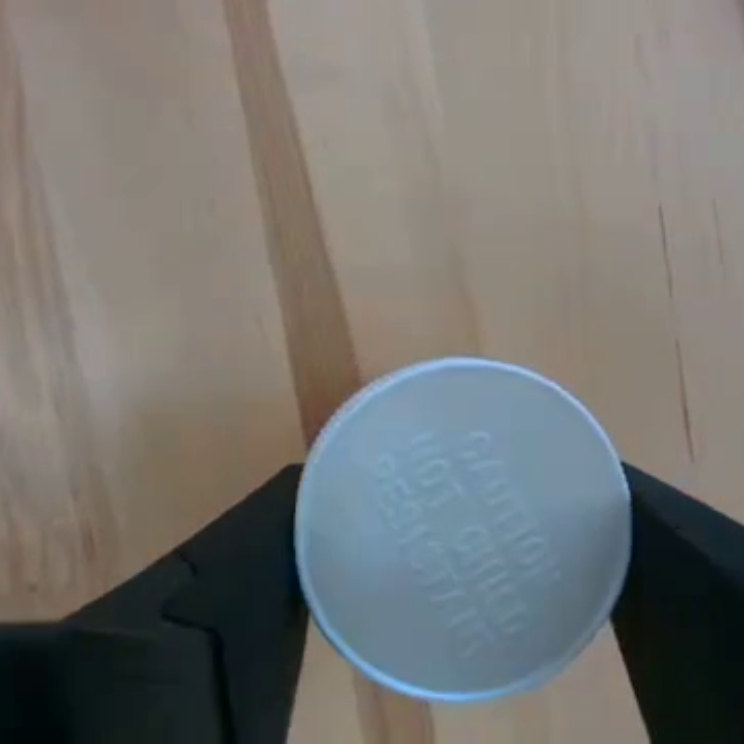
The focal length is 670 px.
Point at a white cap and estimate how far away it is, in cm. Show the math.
Pixel: (463, 509)
Edge pixels: (462, 358), (462, 701)
Size in pixels = 701 - 358 = 343 px
Actual size ≈ 4.4 cm
Depth = focal length · actual size / size in pixels = 670 · 4.4 / 343 = 8.6 cm
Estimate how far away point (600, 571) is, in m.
0.087
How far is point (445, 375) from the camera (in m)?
0.088
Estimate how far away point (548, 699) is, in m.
0.162
